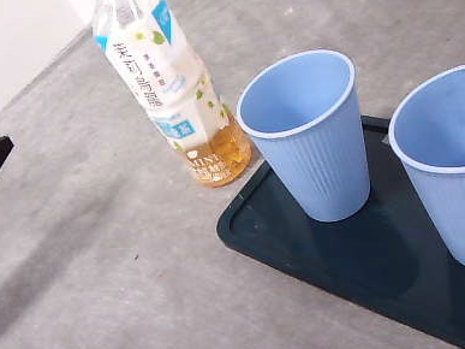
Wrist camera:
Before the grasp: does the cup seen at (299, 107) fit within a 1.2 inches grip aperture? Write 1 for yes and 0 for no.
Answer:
0
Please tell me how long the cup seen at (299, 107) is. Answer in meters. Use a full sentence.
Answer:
Judging from the image, the cup seen at (299, 107) is about 0.120 meters long.
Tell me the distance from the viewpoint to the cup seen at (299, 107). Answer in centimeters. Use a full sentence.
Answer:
The cup seen at (299, 107) appears at a camera distance of 40.7 centimeters.
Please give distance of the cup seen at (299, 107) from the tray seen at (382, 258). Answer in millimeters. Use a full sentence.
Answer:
Measured point to point, the cup seen at (299, 107) and the tray seen at (382, 258) are 128 millimeters apart.
